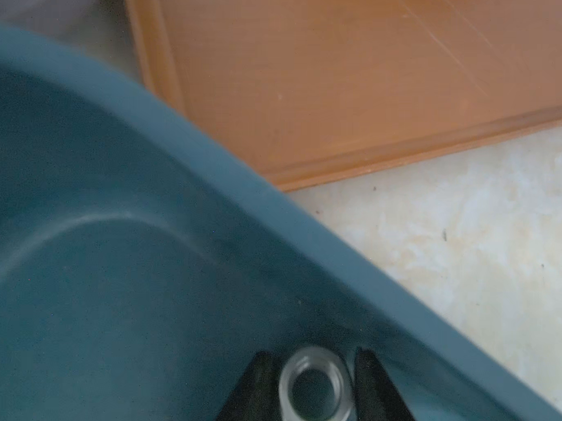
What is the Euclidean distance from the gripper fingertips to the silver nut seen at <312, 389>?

10 millimeters.

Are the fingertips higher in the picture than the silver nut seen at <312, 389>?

Yes.

